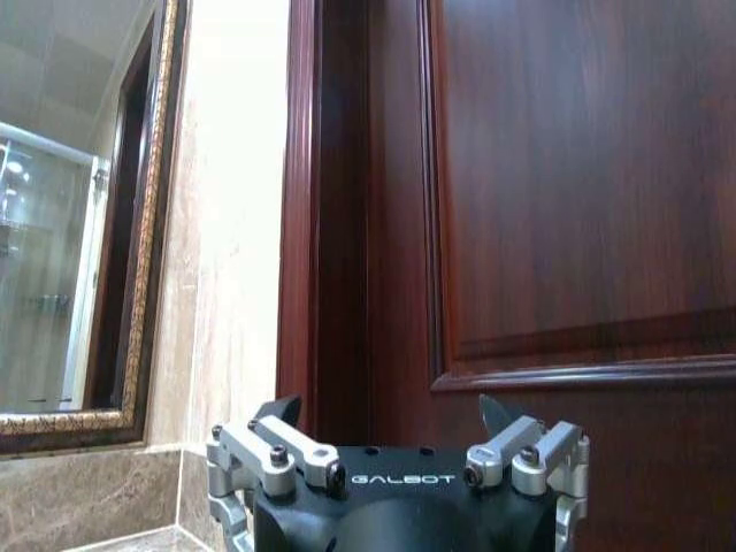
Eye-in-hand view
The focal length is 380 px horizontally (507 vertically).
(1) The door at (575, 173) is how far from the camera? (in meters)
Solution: 0.411 meters.
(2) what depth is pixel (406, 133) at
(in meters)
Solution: 0.597 meters.
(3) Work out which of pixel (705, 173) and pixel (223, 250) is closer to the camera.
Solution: Pixel (705, 173).
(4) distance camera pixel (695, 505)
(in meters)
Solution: 0.305 meters.
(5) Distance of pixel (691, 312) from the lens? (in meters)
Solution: 0.326 meters.
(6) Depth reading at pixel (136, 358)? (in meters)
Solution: 0.727 meters.
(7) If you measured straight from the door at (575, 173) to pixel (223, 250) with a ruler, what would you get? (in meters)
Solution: 0.657 meters.
